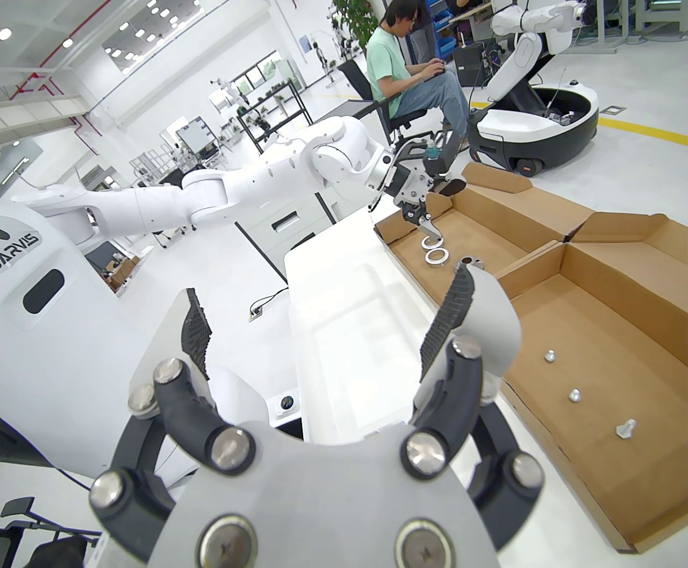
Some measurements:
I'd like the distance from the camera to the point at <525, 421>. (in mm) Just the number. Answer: 302
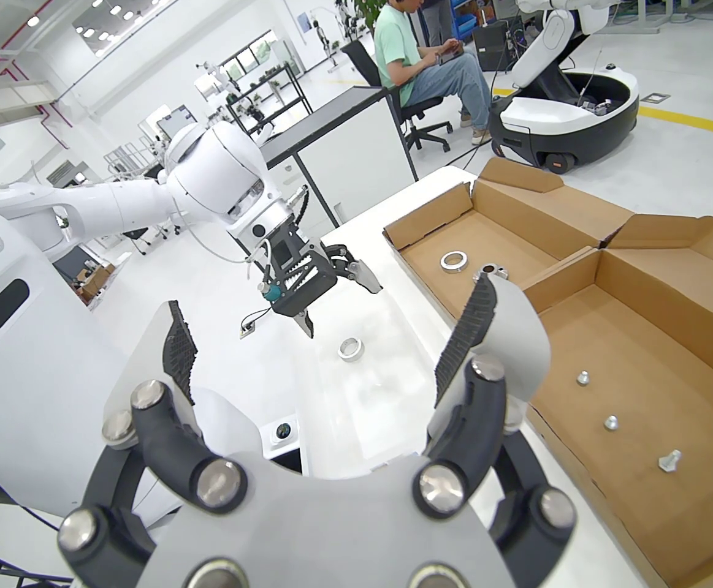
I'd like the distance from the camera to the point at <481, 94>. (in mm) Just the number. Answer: 1987
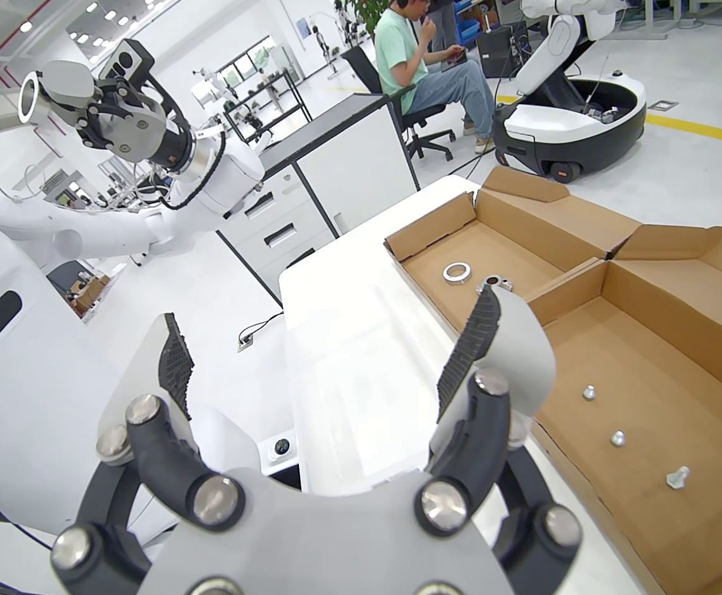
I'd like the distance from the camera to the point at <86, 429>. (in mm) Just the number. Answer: 331
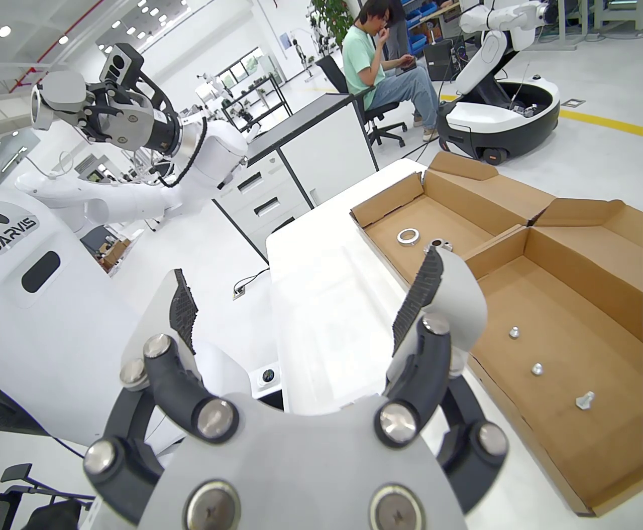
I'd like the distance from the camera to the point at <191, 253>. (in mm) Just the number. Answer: 3071
